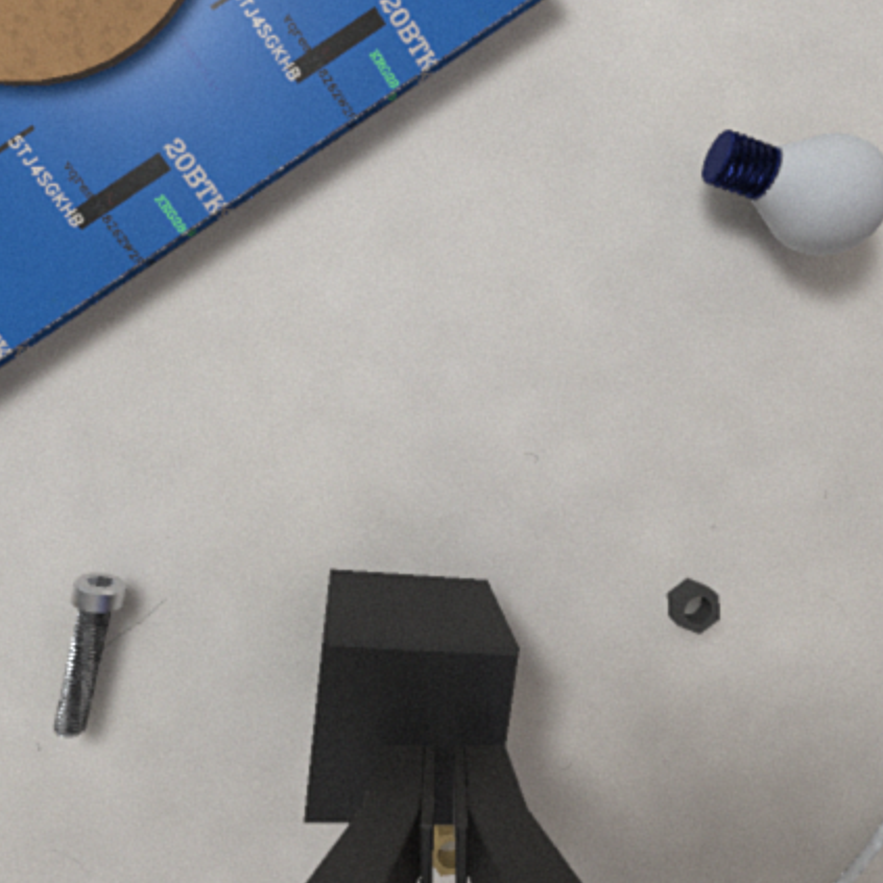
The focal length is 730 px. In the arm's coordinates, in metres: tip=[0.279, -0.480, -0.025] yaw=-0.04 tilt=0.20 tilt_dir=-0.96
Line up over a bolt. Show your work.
Bolt: pixel (86, 648)
Spot straight below the gripper: (441, 760)
Offset right in the image ≈ -0.087 m
Offset up in the image ≈ 0.015 m
Image right, in the arm's axes = (cos(yaw), sin(yaw)) = (cos(-0.04), sin(-0.04)) = (0.999, -0.040)
Image up, in the arm's axes = (-sin(yaw), cos(yaw)) = (0.040, 0.999)
Move = offset right × image right + offset up × image up = -0.087 × (0.999, -0.040) + 0.015 × (0.040, 0.999) = (-0.086, 0.018) m
Target = tip + move = (0.279, -0.480) + (-0.086, 0.018) = (0.193, -0.462) m
Distance to move = √((-0.086)² + 0.018²) = 0.088 m
Already lined up (within 0.02 m)? 0.088 ≥ 0.02, so no
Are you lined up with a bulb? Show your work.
Bulb: pixel (806, 186)
Spot straight below the gripper: (441, 760)
Offset right in the image ≈ 0.091 m
Offset up in the image ≈ 0.130 m
Image right, in the arm's axes = (cos(yaw), sin(yaw)) = (cos(-0.04), sin(-0.04)) = (0.999, -0.040)
Image up, in the arm's axes = (-sin(yaw), cos(yaw)) = (0.040, 0.999)
Move = offset right × image right + offset up × image up = 0.091 × (0.999, -0.040) + 0.130 × (0.040, 0.999) = (0.096, 0.126) m
Target = tip + move = (0.279, -0.480) + (0.096, 0.126) = (0.375, -0.354) m
Distance to move = √(0.096² + 0.126²) = 0.158 m
Lined up (within 0.02 m)? 0.158 ≥ 0.02, so no
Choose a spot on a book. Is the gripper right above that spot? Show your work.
Book: pixel (97, 163)
Spot straight below the gripper: (441, 760)
Offset right in the image ≈ -0.076 m
Offset up in the image ≈ 0.133 m
Image right, in the arm's axes = (cos(yaw), sin(yaw)) = (cos(-0.04), sin(-0.04)) = (0.999, -0.040)
Image up, in the arm's axes = (-sin(yaw), cos(yaw)) = (0.040, 0.999)
Move = offset right × image right + offset up × image up = -0.076 × (0.999, -0.040) + 0.133 × (0.040, 0.999) = (-0.071, 0.136) m
Target = tip + move = (0.279, -0.480) + (-0.071, 0.136) = (0.208, -0.344) m
Distance to move = √((-0.071)² + 0.136²) = 0.153 m
Lined up (within 0.02 m)? 0.153 ≥ 0.02, so no
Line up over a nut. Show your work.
Nut: pixel (700, 614)
Spot straight below the gripper: (441, 760)
Offset right in the image ≈ 0.081 m
Offset up in the image ≈ 0.011 m
Image right, in the arm's axes = (cos(yaw), sin(yaw)) = (cos(-0.04), sin(-0.04)) = (0.999, -0.040)
Image up, in the arm's axes = (-sin(yaw), cos(yaw)) = (0.040, 0.999)
Move = offset right × image right + offset up × image up = 0.081 × (0.999, -0.040) + 0.011 × (0.040, 0.999) = (0.081, 0.008) m
Target = tip + move = (0.279, -0.480) + (0.081, 0.008) = (0.360, -0.472) m
Distance to move = √(0.081² + 0.008²) = 0.081 m
Already lined up (within 0.02 m)? 0.081 ≥ 0.02, so no
